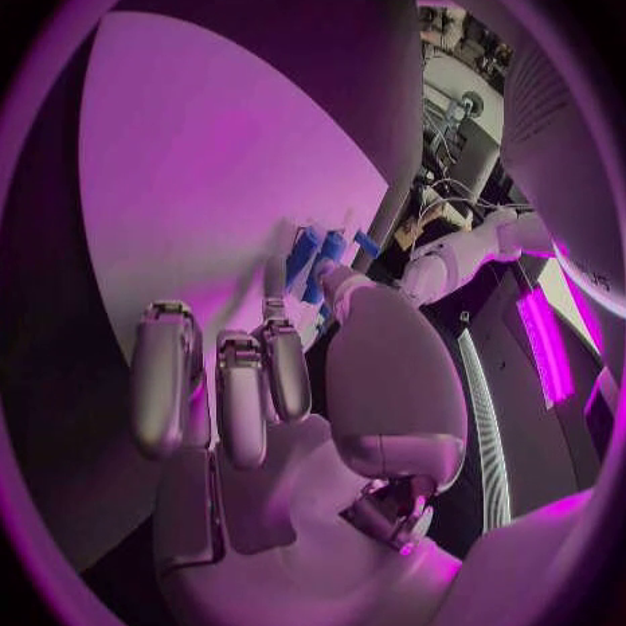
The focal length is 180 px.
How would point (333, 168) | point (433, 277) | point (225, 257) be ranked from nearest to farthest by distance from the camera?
point (225, 257) < point (333, 168) < point (433, 277)

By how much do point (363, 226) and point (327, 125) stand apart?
0.21m

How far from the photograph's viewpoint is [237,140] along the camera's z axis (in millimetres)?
63

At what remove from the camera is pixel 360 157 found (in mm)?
159

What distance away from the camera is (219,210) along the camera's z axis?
76mm

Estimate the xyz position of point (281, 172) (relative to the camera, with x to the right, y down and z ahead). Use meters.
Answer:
(-0.019, -0.068, 0.095)

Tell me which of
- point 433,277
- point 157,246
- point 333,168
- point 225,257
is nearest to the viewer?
point 157,246

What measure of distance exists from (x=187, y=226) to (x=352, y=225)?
21.9 centimetres

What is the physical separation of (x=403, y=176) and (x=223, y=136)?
1.554ft

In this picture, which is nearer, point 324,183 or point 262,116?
point 262,116

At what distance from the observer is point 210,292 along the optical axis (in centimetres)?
9.8

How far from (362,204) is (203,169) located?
223 mm

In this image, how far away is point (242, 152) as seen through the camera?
0.07 metres

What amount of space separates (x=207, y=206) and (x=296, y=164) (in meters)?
0.06

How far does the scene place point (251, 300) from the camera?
14.2cm

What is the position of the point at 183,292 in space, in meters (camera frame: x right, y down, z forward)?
(-0.069, -0.009, 0.081)

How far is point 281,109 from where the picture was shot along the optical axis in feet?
0.23

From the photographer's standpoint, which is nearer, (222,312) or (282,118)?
(282,118)

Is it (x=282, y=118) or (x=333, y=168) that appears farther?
(x=333, y=168)

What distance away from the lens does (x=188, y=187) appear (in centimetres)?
5.7

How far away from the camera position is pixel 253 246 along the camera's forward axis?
4.36 inches

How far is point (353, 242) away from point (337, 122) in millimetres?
185

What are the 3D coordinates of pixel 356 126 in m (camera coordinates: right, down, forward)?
(0.039, -0.130, 0.124)
